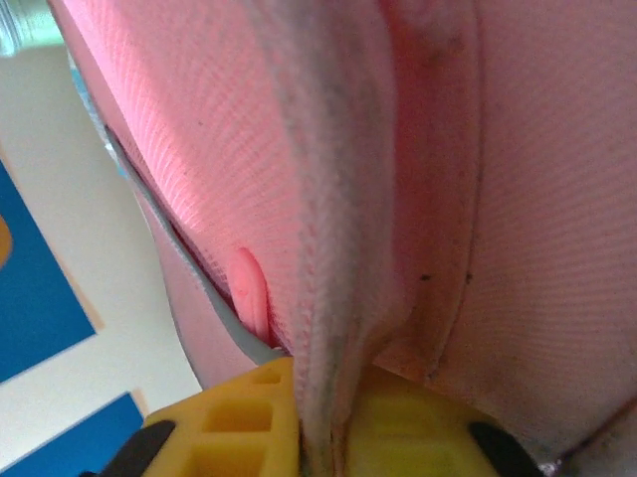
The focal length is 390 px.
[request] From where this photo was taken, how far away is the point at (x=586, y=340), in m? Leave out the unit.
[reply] 0.057
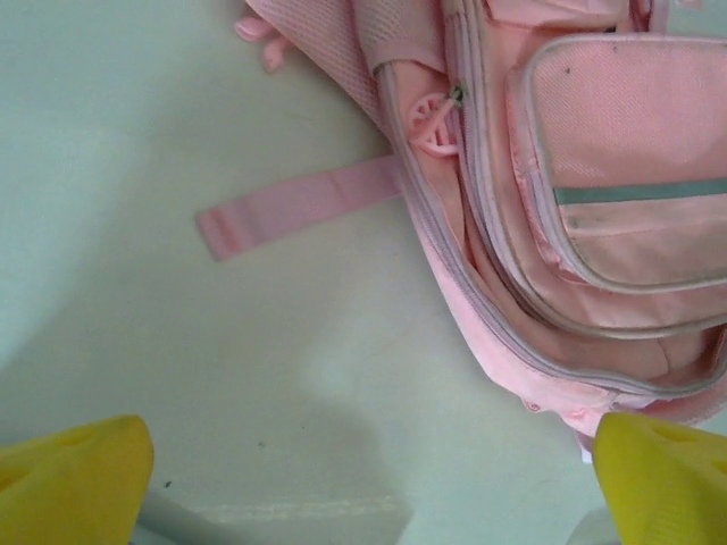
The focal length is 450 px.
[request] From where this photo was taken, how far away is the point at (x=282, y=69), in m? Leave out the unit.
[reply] 0.241
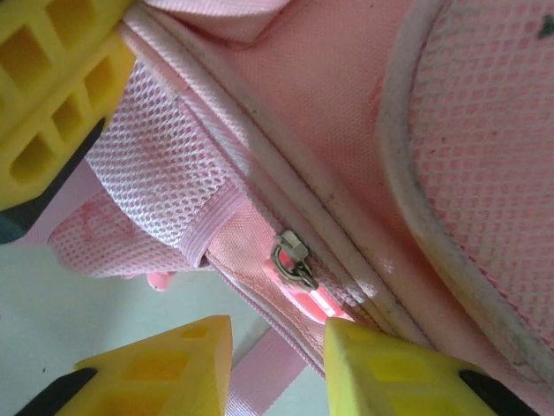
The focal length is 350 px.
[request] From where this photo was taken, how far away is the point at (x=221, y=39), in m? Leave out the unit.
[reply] 0.092
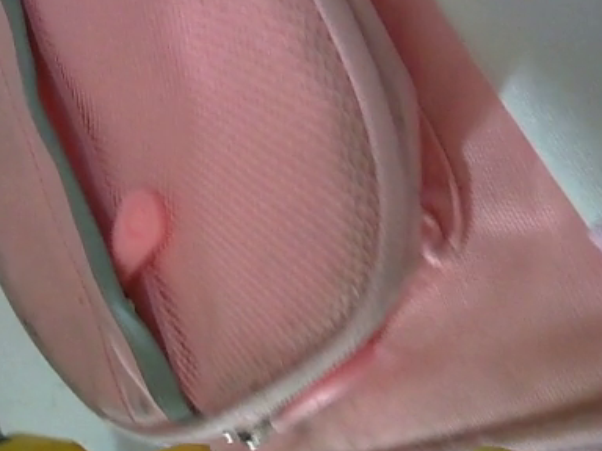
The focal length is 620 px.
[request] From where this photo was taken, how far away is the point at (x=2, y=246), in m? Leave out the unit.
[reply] 0.198
